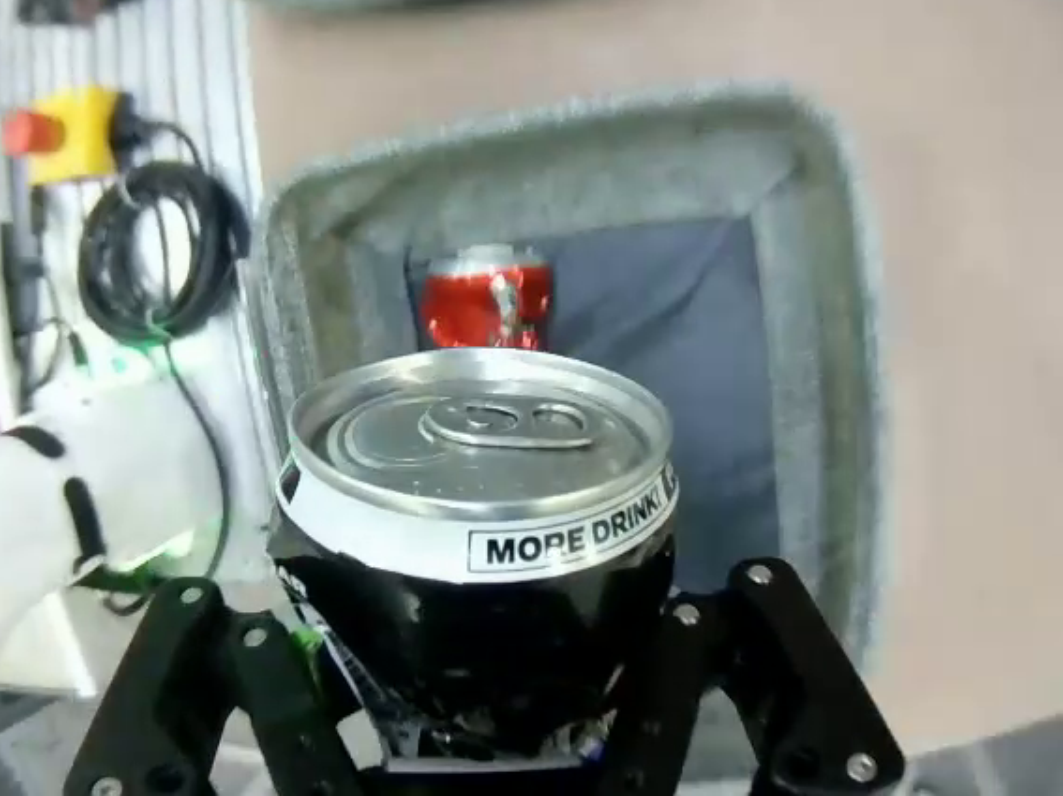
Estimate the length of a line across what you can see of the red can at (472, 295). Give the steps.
Actual span ≈ 5.3 cm
Edge pixels: (419, 294), (552, 297)
Apparent span = sqrt((552 - 419)^2 + (297 - 294)^2) = 133 px
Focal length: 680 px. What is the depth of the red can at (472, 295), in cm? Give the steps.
Distance from the camera = focal length * actual span / apparent span = 680 * 5.3 / 133 = 27.1 cm
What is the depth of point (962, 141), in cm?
24.8
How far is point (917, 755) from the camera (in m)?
0.306
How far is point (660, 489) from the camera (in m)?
0.107
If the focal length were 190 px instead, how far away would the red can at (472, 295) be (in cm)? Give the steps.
Distance from the camera = focal length * actual span / apparent span = 190 * 5.3 / 133 = 7.6 cm
